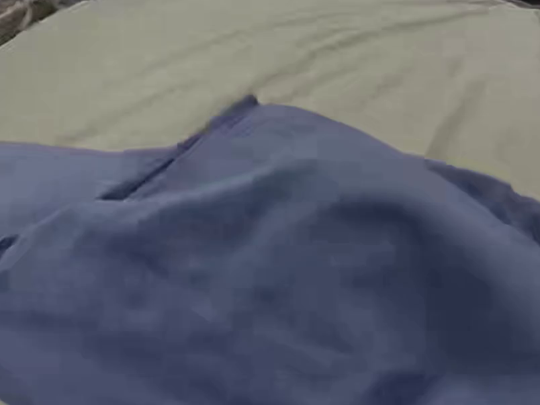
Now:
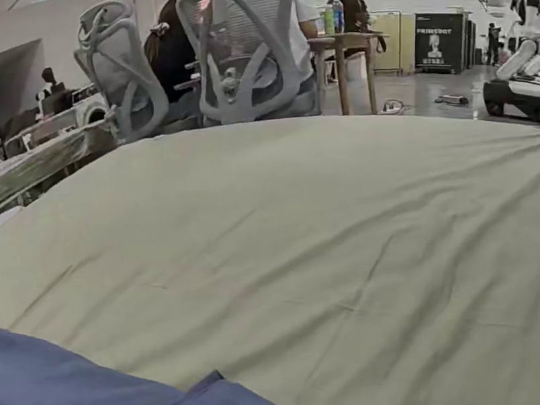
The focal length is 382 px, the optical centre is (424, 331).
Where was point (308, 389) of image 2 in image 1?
[120, 142]
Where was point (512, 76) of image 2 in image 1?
out of view
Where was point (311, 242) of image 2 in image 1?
[187, 47]
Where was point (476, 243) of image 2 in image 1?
[349, 44]
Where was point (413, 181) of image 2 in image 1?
[316, 7]
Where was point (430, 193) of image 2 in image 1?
[327, 14]
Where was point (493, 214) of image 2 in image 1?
[382, 29]
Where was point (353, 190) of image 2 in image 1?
[252, 12]
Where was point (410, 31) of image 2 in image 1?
out of view
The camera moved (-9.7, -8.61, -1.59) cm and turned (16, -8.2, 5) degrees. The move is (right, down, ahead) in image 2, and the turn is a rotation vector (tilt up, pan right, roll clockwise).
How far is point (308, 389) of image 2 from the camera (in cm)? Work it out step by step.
Match in image 1: (120, 142)
Lens distortion: too large to triangulate
Depth ≈ 23.9 cm
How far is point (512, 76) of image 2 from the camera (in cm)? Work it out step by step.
Match in image 1: out of view, so can't triangulate
Depth ≈ 307.4 cm
